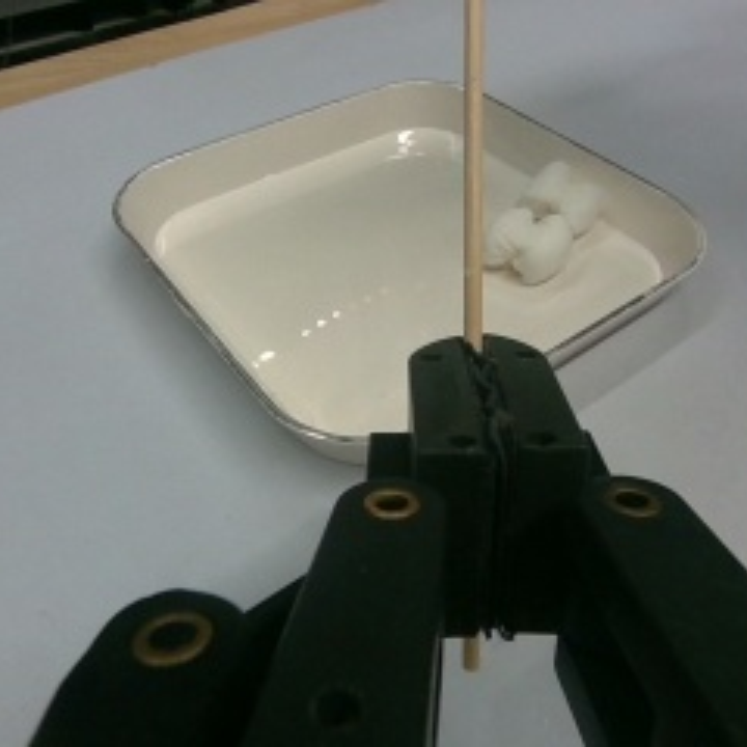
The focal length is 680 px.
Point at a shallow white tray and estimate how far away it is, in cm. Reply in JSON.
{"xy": [294, 225], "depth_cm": 24.1}
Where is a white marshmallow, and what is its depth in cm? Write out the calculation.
Pixel: (546, 241)
Edge pixels: (521, 278), (567, 224)
Apparent size = √((567 - 521)² + (278 - 224)²) = 71 px
Physical size ≈ 2.3 cm
Distance = focal length · physical size / apparent size = 680 · 2.3 / 71 = 22.0 cm
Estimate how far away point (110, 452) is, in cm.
17.7
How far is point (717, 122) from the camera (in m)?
0.294
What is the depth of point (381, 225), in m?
0.241
